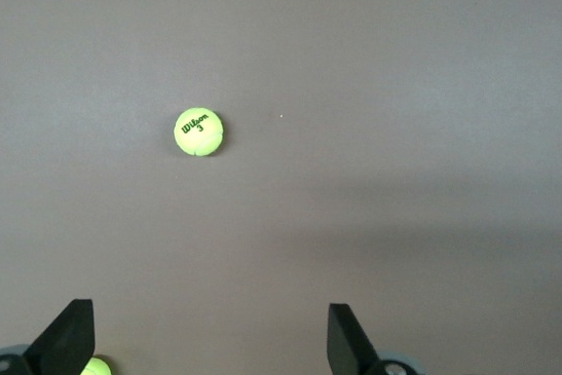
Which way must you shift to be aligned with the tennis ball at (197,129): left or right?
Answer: left
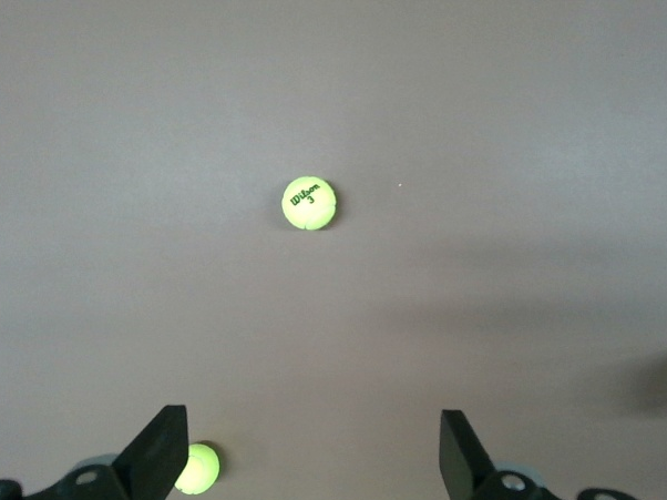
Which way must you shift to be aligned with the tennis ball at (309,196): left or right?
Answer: left
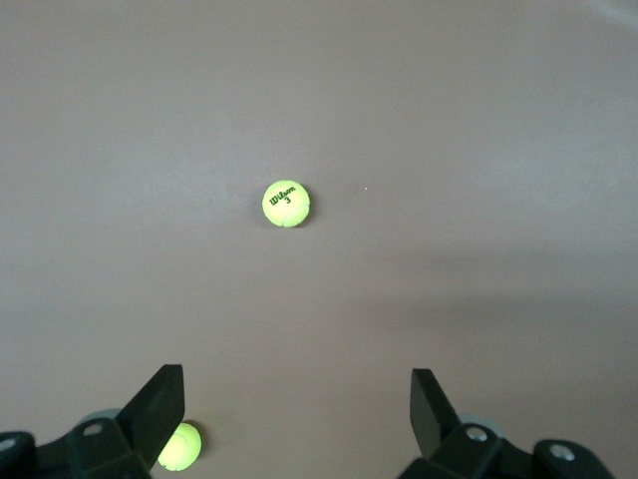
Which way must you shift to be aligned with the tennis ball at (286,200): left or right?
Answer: left
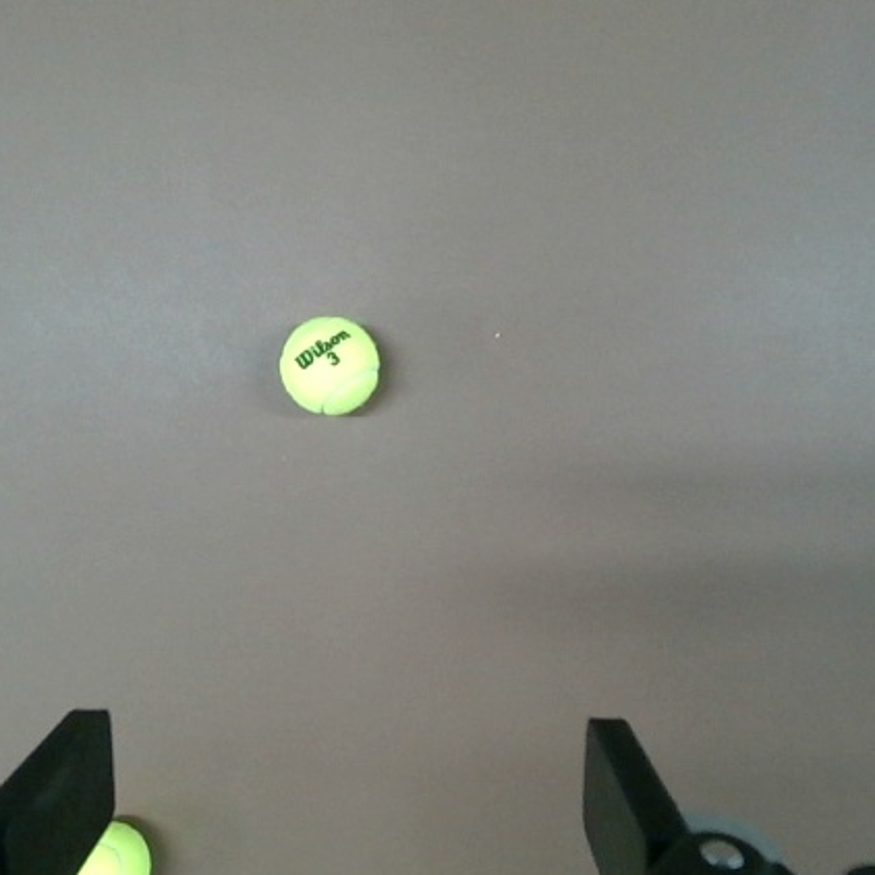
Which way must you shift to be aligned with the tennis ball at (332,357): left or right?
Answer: left
